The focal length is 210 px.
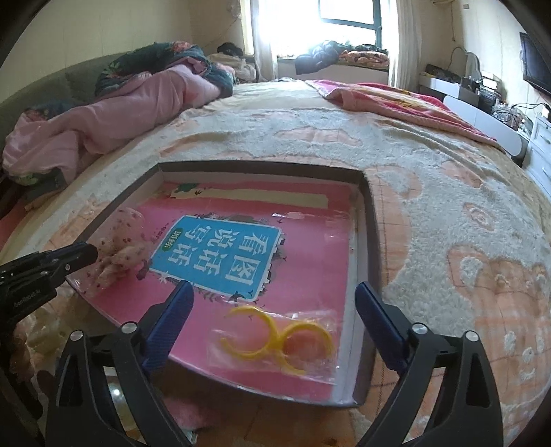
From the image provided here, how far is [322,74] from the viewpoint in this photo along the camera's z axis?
203.8cm

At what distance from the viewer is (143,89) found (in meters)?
0.543

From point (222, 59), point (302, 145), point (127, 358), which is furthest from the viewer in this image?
point (222, 59)

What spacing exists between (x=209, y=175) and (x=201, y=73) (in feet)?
2.919

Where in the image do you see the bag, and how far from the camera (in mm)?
[276,342], 113 mm

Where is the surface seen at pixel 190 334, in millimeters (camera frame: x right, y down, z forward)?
(-63, 82, 133)

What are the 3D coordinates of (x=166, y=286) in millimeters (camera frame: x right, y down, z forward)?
(-96, 55, 164)

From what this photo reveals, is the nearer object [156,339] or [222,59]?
[156,339]

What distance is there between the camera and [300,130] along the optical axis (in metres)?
0.427

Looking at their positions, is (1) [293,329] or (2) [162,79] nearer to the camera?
(1) [293,329]

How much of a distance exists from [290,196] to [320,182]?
39 mm

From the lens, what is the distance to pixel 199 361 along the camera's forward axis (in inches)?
4.60

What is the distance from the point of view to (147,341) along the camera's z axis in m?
0.059

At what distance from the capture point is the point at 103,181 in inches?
14.06

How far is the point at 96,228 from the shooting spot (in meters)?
0.195

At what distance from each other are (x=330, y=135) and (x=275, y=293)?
359 millimetres

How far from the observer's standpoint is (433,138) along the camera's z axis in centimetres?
40.4
